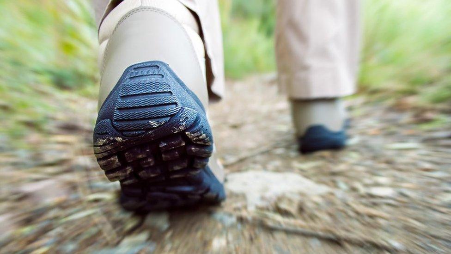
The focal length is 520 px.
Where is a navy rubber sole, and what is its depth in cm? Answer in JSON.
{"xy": [156, 141], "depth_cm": 47.9}
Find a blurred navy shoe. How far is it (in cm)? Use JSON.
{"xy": [319, 124], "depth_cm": 73.4}
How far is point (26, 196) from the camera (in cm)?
63.4
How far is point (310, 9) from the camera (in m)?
0.70
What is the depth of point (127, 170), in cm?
49.5
